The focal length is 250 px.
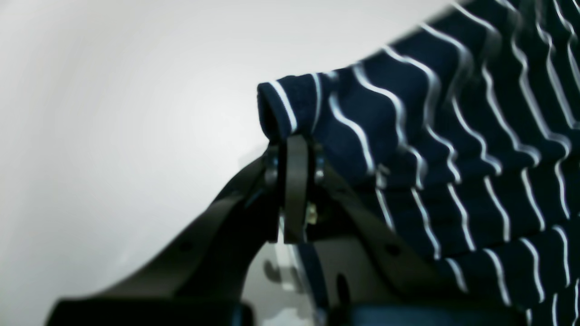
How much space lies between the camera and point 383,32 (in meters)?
0.22

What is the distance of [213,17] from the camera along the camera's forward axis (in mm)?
217

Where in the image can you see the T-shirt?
(408, 136)

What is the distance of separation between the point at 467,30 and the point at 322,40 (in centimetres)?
12.6

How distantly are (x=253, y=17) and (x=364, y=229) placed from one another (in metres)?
0.22

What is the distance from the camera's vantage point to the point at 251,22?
219 millimetres

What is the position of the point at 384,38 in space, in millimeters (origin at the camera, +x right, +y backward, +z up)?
(80, -220, 114)

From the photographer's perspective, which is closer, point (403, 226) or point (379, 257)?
point (379, 257)

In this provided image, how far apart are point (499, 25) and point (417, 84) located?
0.10 metres

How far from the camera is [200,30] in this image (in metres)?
0.22

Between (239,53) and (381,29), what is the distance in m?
0.13

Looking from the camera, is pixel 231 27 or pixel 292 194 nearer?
pixel 292 194

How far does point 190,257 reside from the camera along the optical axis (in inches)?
2.29

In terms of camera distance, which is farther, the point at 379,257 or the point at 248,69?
the point at 248,69

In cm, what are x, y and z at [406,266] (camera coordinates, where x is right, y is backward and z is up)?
(2.7, -5.9, -2.4)

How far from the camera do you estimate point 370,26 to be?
0.729 feet

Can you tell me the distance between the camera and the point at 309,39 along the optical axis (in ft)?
0.72

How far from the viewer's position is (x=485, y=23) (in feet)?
0.70
